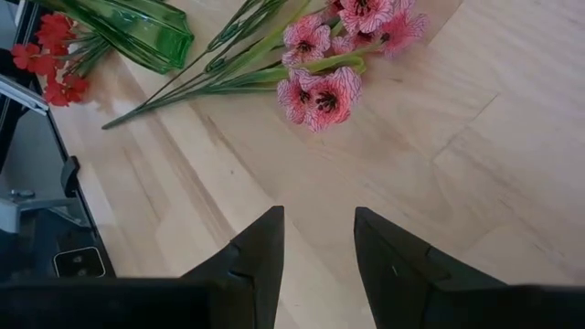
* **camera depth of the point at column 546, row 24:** 0.139 m.
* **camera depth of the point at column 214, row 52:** 0.262 m.
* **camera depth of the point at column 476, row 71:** 0.153 m.
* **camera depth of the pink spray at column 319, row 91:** 0.140 m.
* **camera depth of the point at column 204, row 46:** 0.272 m.
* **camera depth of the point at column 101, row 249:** 0.351 m.
